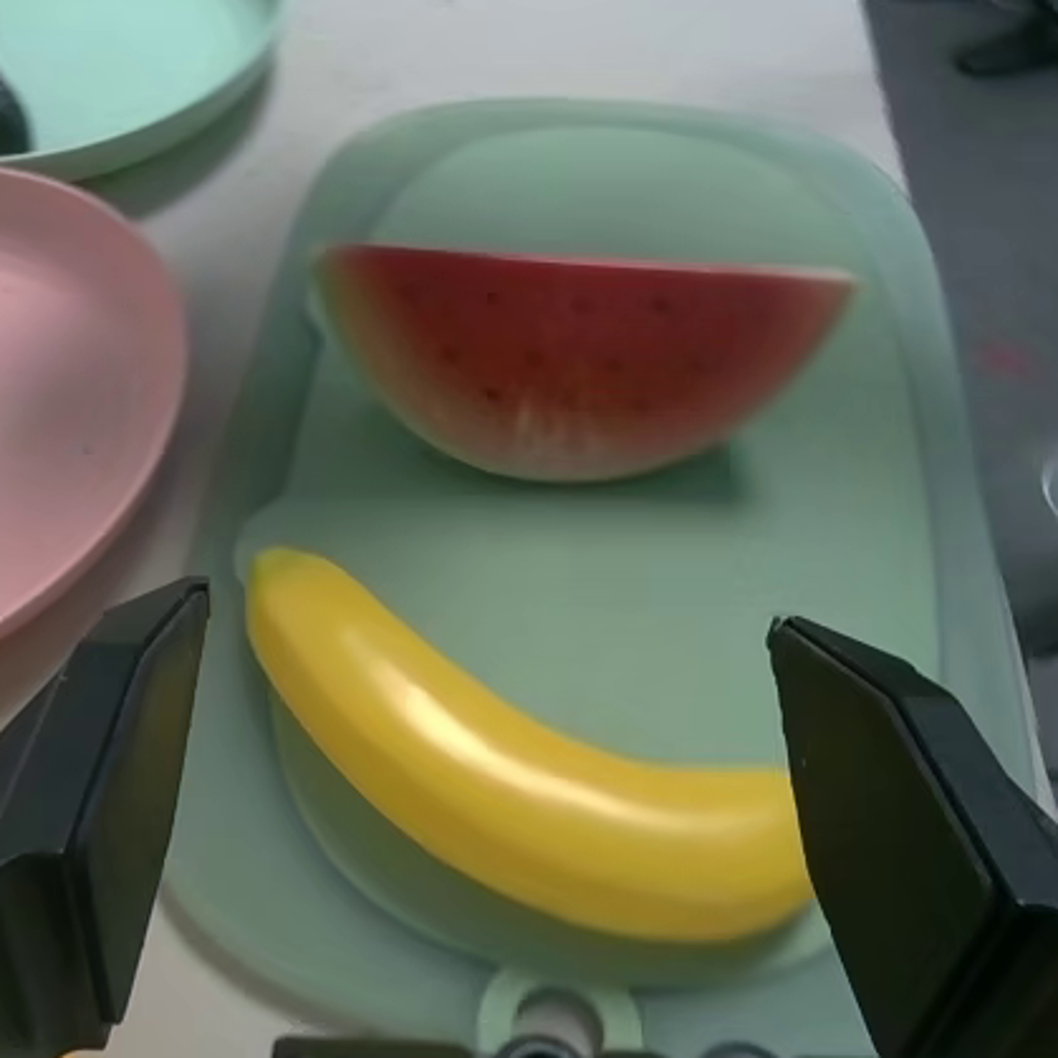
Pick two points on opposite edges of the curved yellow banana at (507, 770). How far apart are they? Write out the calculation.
True size ≈ 13.3 cm
Edge pixels: (257, 655), (801, 906)
Size in the image = √((801 − 257)² + (906 − 655)²) = 599 px
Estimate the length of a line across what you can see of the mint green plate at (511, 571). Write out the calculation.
True size ≈ 21.8 cm
Edge pixels: (198, 547), (1004, 611)
Size in the image = √((1004 − 198)² + (611 − 547)²) = 809 px
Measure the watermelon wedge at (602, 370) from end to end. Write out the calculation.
True size ≈ 11.2 cm
Edge pixels: (350, 357), (786, 381)
Size in the image = √((786 − 350)² + (381 − 357)²) = 437 px
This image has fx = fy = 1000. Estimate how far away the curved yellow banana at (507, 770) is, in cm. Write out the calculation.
Depth = focal length × true size ÷ size in the image = 1000 × 13.3 ÷ 599 = 22.2 cm
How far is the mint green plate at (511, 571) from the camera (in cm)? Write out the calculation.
Depth = focal length × true size ÷ size in the image = 1000 × 21.8 ÷ 809 = 26.9 cm
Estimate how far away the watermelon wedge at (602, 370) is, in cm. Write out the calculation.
Depth = focal length × true size ÷ size in the image = 1000 × 11.2 ÷ 437 = 25.6 cm
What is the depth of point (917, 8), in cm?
180.5
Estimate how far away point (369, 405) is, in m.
0.307
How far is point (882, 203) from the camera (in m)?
0.349
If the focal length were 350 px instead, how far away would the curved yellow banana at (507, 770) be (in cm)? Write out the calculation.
Depth = focal length × true size ÷ size in the image = 350 × 13.3 ÷ 599 = 7.8 cm
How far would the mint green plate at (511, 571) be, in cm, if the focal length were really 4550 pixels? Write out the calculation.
Depth = focal length × true size ÷ size in the image = 4550 × 21.8 ÷ 809 = 122.6 cm
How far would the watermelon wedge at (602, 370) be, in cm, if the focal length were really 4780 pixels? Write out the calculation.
Depth = focal length × true size ÷ size in the image = 4780 × 11.2 ÷ 437 = 122.5 cm
